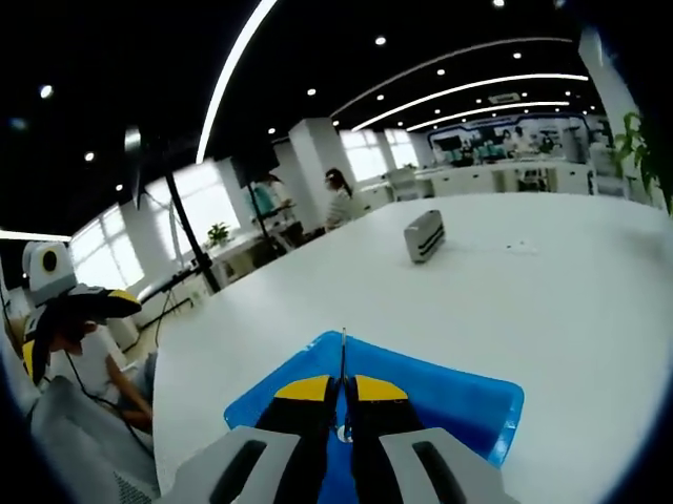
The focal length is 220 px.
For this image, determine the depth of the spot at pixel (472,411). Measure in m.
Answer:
0.099 m
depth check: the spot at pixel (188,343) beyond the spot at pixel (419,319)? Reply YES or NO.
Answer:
YES
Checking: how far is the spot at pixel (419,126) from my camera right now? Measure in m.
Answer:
5.211 m
